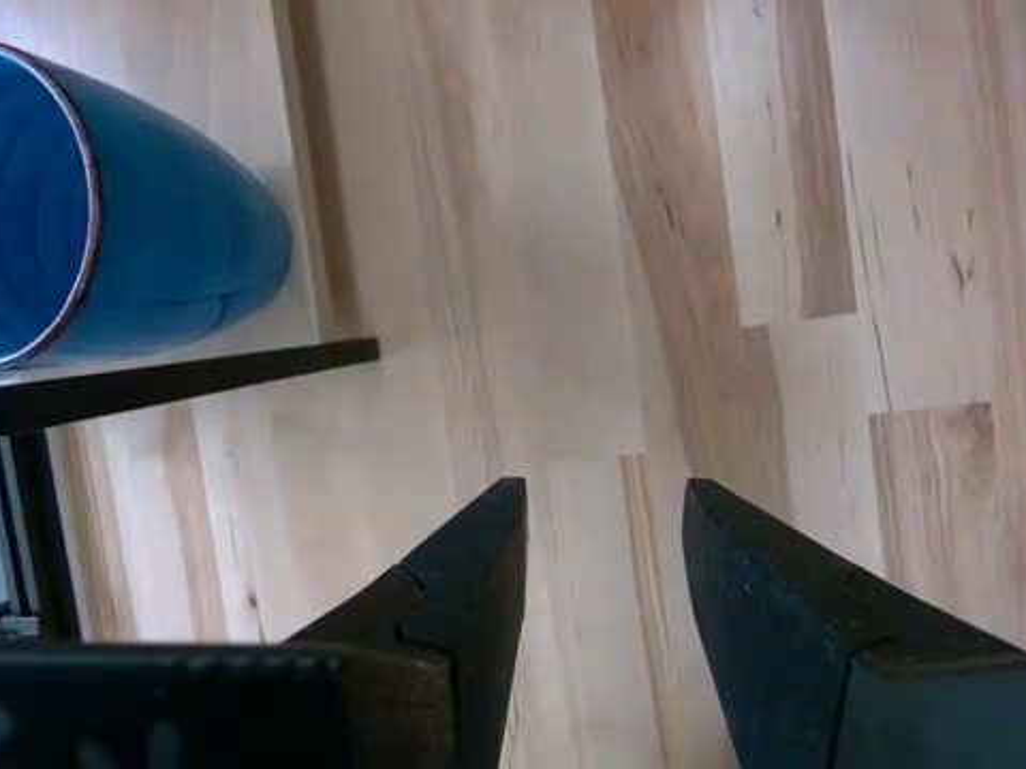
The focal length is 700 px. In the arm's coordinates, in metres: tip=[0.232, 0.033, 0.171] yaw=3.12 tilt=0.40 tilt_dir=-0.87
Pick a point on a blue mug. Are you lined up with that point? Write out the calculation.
Blue mug: pixel (13, 214)
Where the gripper would land: (698, 416)
Offset right in the image ~ -0.212 m
Offset up in the image ~ 0.071 m
Image right, in the arm's axes = (cos(yaw), sin(yaw)) = (cos(3.12), sin(3.12)) = (-1.000, 0.022)
Image up, in the arm's axes = (-sin(yaw), cos(yaw)) = (-0.022, -1.000)
Move = offset right * image right + offset up * image up = -0.212 * (-1.000, 0.022) + 0.071 * (-0.022, -1.000) = (0.210, -0.076) m
Goal = tip + move = (0.232, 0.033) + (0.210, -0.076) = (0.442, -0.043) m
Distance to move = sqrt(0.210**2 + (-0.076)**2) = 0.223 m
Lined up (within 0.02 m)? 0.223 >= 0.02, so no
